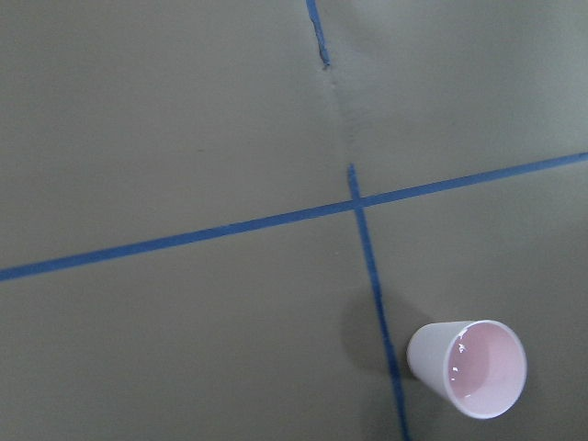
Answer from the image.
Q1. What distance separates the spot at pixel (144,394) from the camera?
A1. Roughly 36.5 cm.

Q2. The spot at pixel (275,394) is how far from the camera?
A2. Roughly 39.0 cm.

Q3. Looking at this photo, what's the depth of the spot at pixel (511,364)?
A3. Roughly 37.7 cm.

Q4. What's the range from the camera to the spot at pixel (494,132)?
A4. Roughly 48.5 cm.

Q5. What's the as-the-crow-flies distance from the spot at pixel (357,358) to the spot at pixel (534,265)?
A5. Roughly 22.8 cm.

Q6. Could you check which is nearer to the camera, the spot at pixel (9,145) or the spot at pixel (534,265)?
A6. The spot at pixel (9,145).

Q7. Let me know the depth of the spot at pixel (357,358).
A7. Roughly 41.3 cm.

